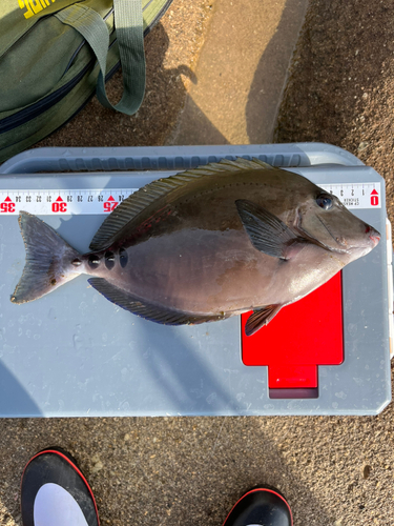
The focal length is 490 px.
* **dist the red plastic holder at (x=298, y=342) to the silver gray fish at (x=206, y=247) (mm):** 147
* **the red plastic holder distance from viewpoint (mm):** 504
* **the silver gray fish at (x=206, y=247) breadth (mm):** 137
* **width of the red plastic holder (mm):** 108
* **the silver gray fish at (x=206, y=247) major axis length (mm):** 314
